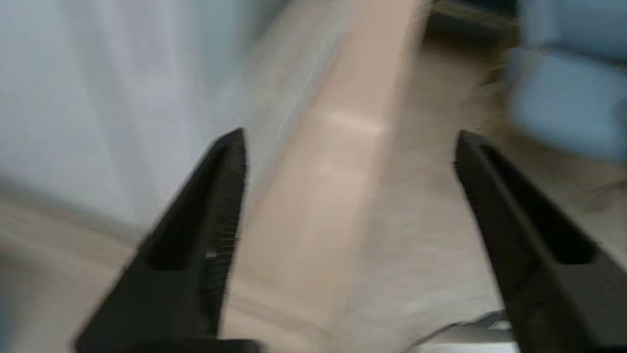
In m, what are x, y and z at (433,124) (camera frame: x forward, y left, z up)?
(1.789, -0.518, 0.226)

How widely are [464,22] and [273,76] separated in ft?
6.414

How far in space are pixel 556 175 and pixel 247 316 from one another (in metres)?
1.689

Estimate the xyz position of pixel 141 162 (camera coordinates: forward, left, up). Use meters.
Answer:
(0.249, 0.102, 0.008)

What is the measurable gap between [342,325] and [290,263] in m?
0.937

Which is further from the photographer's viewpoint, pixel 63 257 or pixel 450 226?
pixel 450 226

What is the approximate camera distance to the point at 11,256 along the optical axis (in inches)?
12.54

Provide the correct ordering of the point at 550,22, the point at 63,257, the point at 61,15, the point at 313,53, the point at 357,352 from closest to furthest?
1. the point at 61,15
2. the point at 63,257
3. the point at 313,53
4. the point at 357,352
5. the point at 550,22

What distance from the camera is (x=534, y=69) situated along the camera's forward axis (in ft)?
4.691

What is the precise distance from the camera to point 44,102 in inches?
8.91

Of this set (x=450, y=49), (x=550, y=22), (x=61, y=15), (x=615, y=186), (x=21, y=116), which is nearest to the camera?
(x=61, y=15)

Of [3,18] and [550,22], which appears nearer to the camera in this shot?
[3,18]

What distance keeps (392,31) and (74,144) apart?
0.464 meters

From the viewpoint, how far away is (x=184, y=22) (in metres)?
0.172

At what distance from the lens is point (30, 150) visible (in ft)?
0.877

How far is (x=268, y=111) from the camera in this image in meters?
0.386

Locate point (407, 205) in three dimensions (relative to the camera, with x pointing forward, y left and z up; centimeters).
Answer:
(151.7, -34.3, -10.2)

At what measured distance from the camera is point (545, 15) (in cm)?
141.9

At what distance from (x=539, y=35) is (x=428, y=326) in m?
1.009

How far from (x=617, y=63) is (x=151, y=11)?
5.976 feet

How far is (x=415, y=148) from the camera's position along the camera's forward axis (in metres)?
1.689

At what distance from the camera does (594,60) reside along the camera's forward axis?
1.521 m

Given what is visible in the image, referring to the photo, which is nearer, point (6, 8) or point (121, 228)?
point (6, 8)
